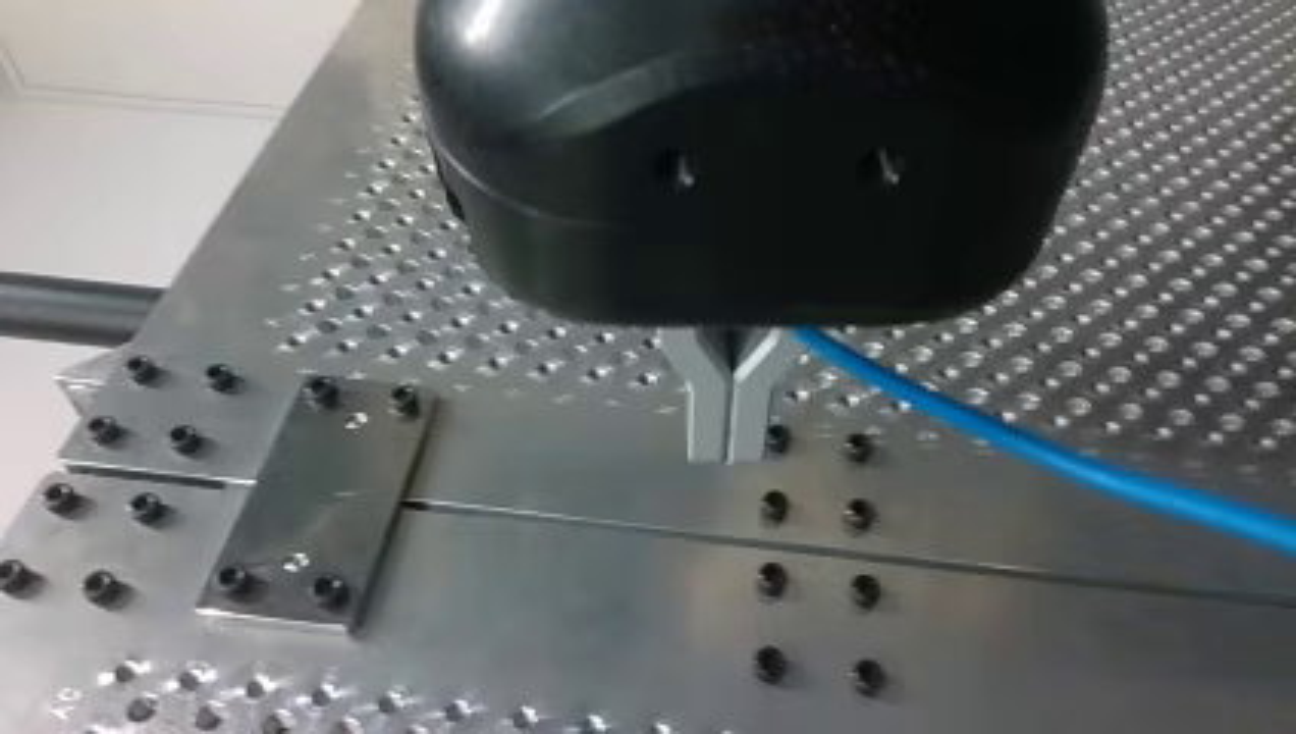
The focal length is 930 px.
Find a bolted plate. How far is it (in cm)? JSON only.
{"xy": [313, 506], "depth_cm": 31.6}
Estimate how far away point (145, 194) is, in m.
1.486
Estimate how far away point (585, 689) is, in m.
0.282
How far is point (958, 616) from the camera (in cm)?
30.5
